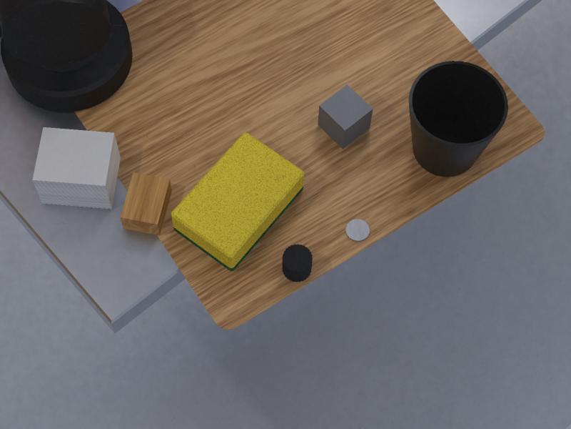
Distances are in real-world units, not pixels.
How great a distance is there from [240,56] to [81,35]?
0.18 metres

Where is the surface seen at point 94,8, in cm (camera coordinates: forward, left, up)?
(96.5, 16.5, 17.8)

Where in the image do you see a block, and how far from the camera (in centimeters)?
[345, 116], 104.6 centimeters

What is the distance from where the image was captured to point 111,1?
1144mm

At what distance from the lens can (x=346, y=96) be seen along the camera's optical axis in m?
1.06

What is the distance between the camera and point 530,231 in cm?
174.7

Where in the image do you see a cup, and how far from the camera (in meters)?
[455,116], 1.074 meters

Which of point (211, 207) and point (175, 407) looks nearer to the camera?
point (211, 207)

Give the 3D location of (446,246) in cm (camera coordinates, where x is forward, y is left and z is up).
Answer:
(173.3, -25.0, -4.9)

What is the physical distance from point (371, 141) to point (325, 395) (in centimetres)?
64.5

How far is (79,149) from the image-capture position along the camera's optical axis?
1.01 metres

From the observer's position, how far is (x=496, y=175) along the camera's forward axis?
178.8cm

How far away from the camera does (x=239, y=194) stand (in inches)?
39.83

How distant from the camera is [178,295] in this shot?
1692 mm

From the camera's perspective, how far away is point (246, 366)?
164.5 cm

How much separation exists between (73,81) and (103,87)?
0.03 metres

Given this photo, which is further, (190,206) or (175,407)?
(175,407)

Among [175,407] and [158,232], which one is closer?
[158,232]

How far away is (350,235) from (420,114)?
0.13 m
